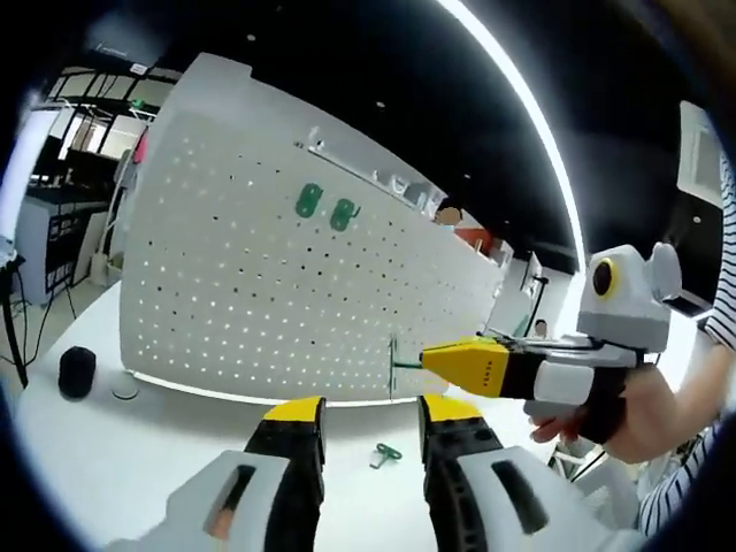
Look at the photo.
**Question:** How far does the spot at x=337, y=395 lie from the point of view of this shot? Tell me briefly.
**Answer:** It's about 41cm away.

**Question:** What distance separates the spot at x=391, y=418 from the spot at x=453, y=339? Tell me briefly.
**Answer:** Approximately 23cm.

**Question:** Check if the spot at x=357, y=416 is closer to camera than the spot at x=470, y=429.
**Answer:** No.

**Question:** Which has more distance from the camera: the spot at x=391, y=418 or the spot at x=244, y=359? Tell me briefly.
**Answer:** Looks like the spot at x=391, y=418.

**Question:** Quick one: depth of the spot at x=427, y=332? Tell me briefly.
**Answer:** Roughly 48cm.

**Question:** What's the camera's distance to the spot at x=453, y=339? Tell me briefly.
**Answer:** The spot at x=453, y=339 sits about 53cm away.

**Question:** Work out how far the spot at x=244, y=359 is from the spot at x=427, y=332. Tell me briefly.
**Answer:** About 34cm apart.

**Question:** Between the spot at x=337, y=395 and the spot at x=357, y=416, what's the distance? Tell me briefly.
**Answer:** Looks like 6cm.

